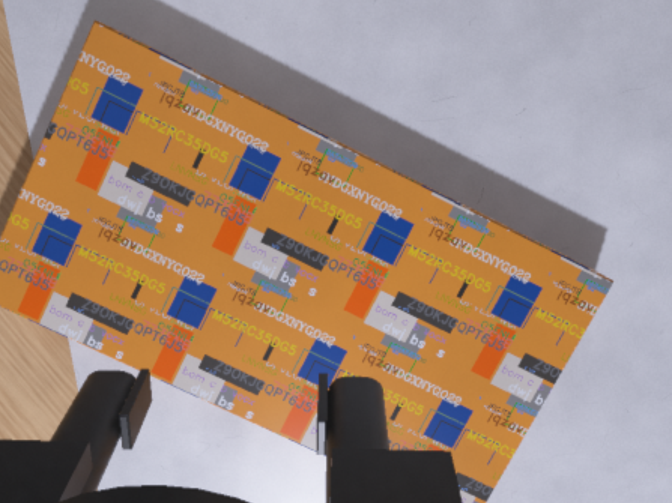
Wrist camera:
Q1. Are the camera and the box near [281, 266] more than 0.1 meters apart? True or false?
A1. True

Q2. Camera-to-point at [245, 356] range in meters?
A2. ~0.292 meters

Q3. Can you measure the point at [21, 397] to the box near [281, 266] in meters?
A3. ~0.138 meters

Q4. Distance of the point at [620, 161] relative to the point at [266, 32] in meters?
A4. ~0.160 meters

